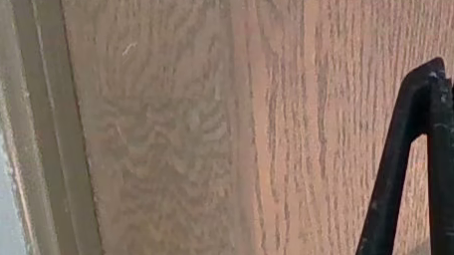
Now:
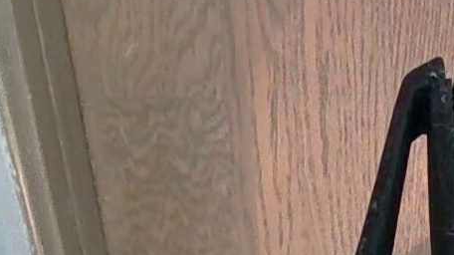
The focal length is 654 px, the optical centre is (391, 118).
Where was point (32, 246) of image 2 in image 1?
[27, 245]
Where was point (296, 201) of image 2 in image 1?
[293, 203]
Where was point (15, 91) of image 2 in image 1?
[13, 89]
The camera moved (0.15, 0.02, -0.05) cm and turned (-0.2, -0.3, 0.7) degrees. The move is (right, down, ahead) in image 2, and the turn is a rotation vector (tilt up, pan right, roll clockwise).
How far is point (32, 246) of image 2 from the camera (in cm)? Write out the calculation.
Match in image 1: (27, 245)
Lens distortion: small
Corrected for the turn = (27, 245) rotated by (0.2, 0.3, -0.7) degrees = (33, 247)
Disparity in x = 33 - 32 = 1 px, too small to triangulate
Depth by eye ≈ 47.5 cm
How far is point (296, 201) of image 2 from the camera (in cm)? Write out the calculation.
Match in image 1: (293, 203)
Lens distortion: small
Corrected for the turn = (293, 203) rotated by (0.2, 0.3, -0.7) degrees = (298, 202)
Disparity in x = 298 - 296 = 2 px, too small to triangulate
Depth by eye ≈ 54.3 cm
